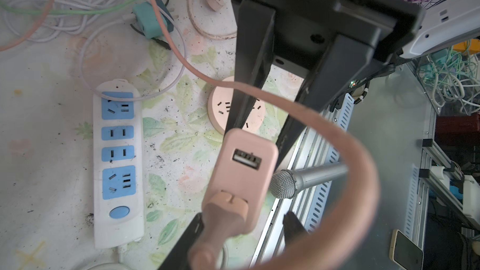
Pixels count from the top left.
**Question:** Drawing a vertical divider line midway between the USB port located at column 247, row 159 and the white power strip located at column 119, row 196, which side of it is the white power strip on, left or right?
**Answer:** left

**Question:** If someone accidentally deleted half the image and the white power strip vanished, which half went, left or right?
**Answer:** left

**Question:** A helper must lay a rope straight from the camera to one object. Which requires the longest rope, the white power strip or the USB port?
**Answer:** the white power strip

